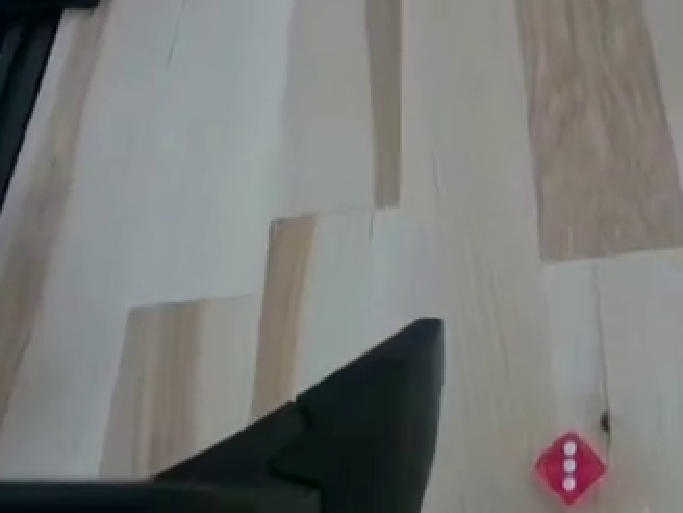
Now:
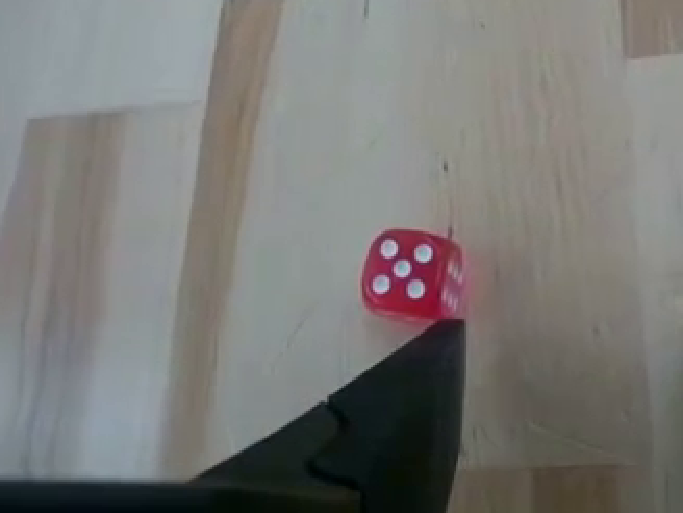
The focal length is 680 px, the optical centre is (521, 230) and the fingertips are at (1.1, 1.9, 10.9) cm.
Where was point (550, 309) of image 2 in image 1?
[501, 427]
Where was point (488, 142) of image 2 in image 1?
[457, 322]
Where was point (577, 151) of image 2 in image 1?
[514, 327]
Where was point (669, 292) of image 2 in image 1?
[575, 410]
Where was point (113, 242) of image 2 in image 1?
[199, 397]
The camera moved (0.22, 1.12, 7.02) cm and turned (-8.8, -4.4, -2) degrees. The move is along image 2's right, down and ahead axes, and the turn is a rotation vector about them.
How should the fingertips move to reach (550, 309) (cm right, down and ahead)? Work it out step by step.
In image 1: (501, 427)
Lens distortion: small
Without the rotation = (501, 427) rotated by (8.8, 4.4, 2) degrees = (548, 318)
Shift in y = 318 - 309 = 9 px, too small to triangulate
Estimated depth ≈ 11.2 cm
Right of the camera = (x - centre x) * depth / focal length = (550 - 521) * 11.2 / 680 = 0.5 cm
Down from the camera = (y - centre y) * depth / focal length = (309 - 230) * 11.2 / 680 = 1.3 cm
From the fingertips = (right, down, depth) - fingertips = (0.5, 1.3, 11.2) - (1.1, 1.9, 10.9) = (-0.6, -0.6, 0.3) cm
Between the fingers? yes
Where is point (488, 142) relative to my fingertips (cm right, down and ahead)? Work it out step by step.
In image 1: (457, 322)
Lens distortion: small
Without the rotation = (457, 322) rotated by (8.8, 4.4, 2) degrees = (509, 215)
Shift in y = 215 - 142 = 73 px
Pixels from centre = 215 - 230 = -15 px
Depth = (focal length * move down - pixels from centre * move ahead) / shift = (680 * 1.12 - (-15) * 7.02) / 73 = (761.6 - (-105.3)) / 73 = 866.9 / 73 = 11.9 cm
Right of the camera = (x - centre x) * depth / focal length = (488 - 521) * 11.9 / 680 = -0.6 cm
Down from the camera = (y - centre y) * depth / focal length = (142 - 230) * 11.9 / 680 = -1.5 cm
From the fingertips = (right, down, depth) - fingertips = (-0.6, -1.5, 11.9) - (1.1, 1.9, 10.9) = (-1.7, -3.4, 1.0) cm
Between the fingers? no
